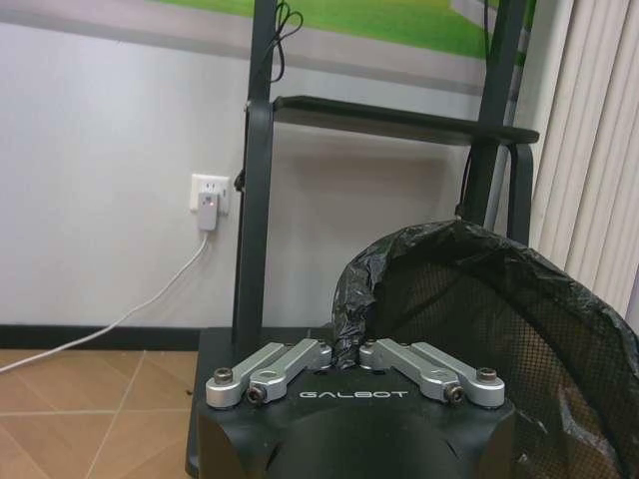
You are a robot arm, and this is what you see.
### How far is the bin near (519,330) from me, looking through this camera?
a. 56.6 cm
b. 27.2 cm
b

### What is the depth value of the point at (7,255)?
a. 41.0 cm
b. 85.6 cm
b

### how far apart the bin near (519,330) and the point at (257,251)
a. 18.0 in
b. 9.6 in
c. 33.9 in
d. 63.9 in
a

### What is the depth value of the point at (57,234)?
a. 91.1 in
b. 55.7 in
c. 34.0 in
c

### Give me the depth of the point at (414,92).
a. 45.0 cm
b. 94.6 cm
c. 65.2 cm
b

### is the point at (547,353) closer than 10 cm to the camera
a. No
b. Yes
a

